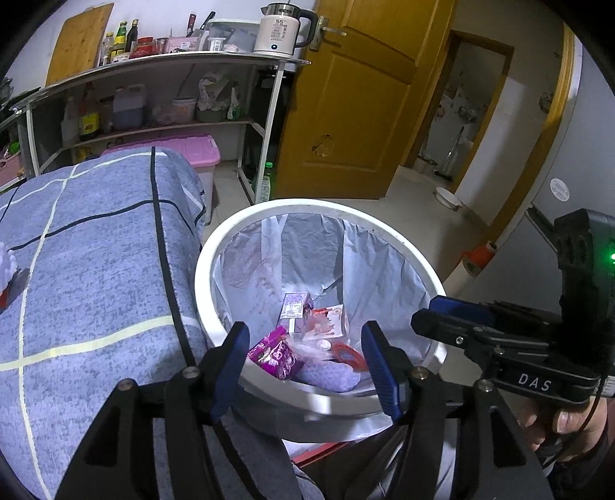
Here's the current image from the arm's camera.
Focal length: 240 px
Input: Guess how far the surface at 318,255 is from the lens. Give it in cm. Reply in plain English.
Output: About 33.2 cm from the camera.
Input: What's the straight distance from the surface at 318,255 over to the surface at 113,240? Give it in cm. Reply in plain English.
Output: Roughly 25.7 cm.
Input: Guess how far the surface at 437,444 is from the lens. Give it in cm. Reply in plain English.
Output: The surface at 437,444 sits about 4.1 cm away.
Input: What depth does the camera see the surface at 378,155 at? Give it in cm. Reply in plain English.
Output: It's about 126.5 cm away.
Input: Depth reading at the surface at 411,340? Give it in cm. Reply in plain English.
Output: I'd say 22.0 cm.
Input: Which is the closer of the two, the surface at 113,240 or the surface at 423,80? Reply in plain English.
Output: The surface at 113,240.
Input: Along the viewing direction, how far away is the surface at 286,100? Give it in cm. Reply in plain English.
Output: Around 95.0 cm.
Input: Can you estimate how far the surface at 423,80 is from the surface at 378,155? Give it in cm. Reply in plain English.
Output: Close to 58.6 cm.
